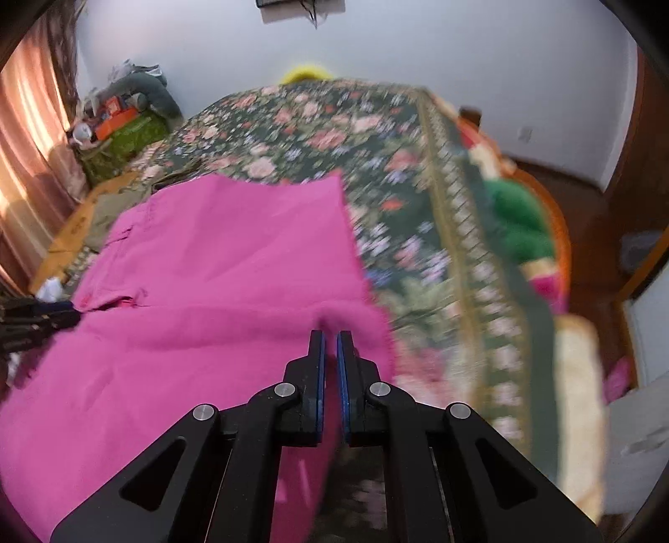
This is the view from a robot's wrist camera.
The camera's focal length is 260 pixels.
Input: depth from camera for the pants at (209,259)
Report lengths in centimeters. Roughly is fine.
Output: 21 cm
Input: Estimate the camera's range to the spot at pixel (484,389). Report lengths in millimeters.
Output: 106 mm
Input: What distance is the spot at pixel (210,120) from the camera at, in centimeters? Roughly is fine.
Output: 54 cm
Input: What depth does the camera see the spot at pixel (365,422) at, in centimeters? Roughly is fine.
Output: 7 cm
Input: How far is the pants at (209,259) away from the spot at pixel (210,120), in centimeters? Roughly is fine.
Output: 56 cm
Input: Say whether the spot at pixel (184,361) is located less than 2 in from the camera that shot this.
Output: nope
